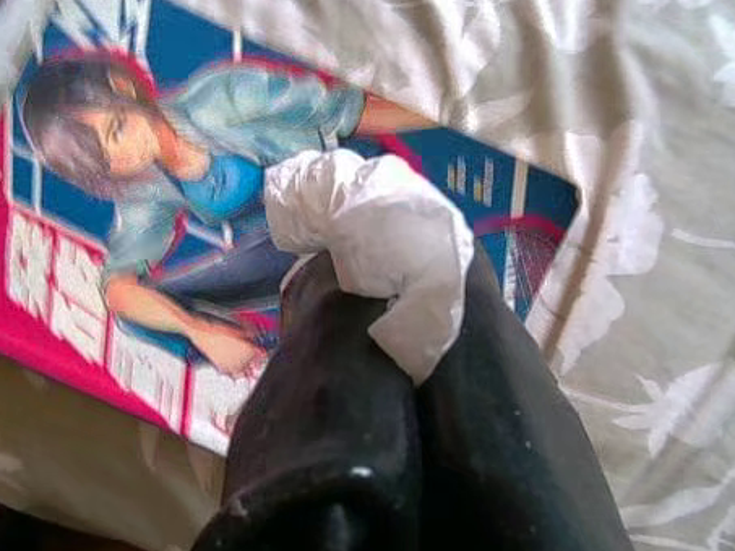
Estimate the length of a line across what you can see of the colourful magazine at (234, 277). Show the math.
Actual size ≈ 14.1 cm
Opposite edges: (164, 426), (329, 77)
Size in the image = √((329 − 164)² + (426 − 77)²) = 386 px
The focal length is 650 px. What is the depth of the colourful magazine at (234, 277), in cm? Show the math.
Distance = focal length × actual size / size in the image = 650 × 14.1 / 386 = 23.7 cm
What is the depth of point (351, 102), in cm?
24.2
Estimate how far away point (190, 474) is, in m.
0.245
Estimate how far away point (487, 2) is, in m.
0.262
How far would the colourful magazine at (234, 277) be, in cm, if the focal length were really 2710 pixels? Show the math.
Distance = focal length × actual size / size in the image = 2710 × 14.1 / 386 = 99.0 cm
